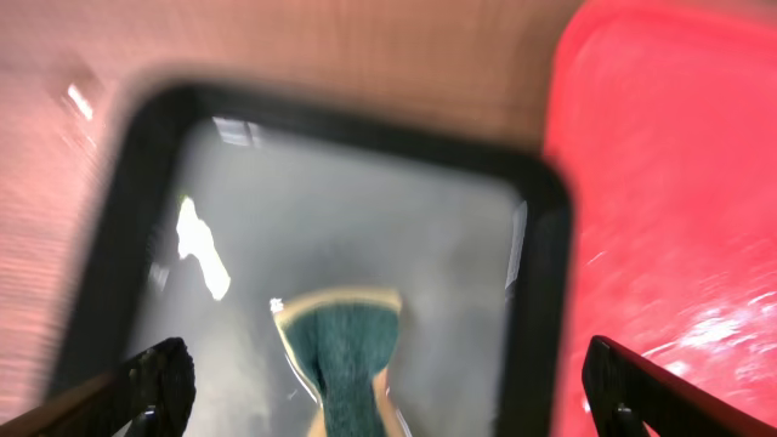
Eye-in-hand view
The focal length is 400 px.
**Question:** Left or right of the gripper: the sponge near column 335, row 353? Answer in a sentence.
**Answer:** To grasp the sponge near column 335, row 353, the jaws have to slide left.

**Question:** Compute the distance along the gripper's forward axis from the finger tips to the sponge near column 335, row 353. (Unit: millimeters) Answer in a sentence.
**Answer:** Along the gripper's pointing direction, the sponge near column 335, row 353 lies ahead of the fingertips by 48 millimeters.

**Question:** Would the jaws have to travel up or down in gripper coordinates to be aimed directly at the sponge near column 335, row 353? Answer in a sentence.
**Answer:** In the gripper frame, the vertical direction toward the sponge near column 335, row 353 is down.

